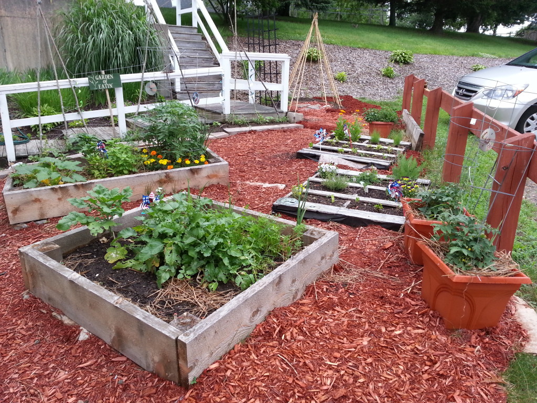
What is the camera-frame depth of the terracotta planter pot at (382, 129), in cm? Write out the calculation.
Opposite edges: (367, 123), (393, 125)
True size across the view ≈ 40.7 cm
Size in the image = √((393 − 367)² + (125 − 123)²) = 26 px
Focal length ≈ 430 px
Depth = focal length × true size ÷ size in the image = 430 × 40.7 ÷ 26 = 673.1 cm
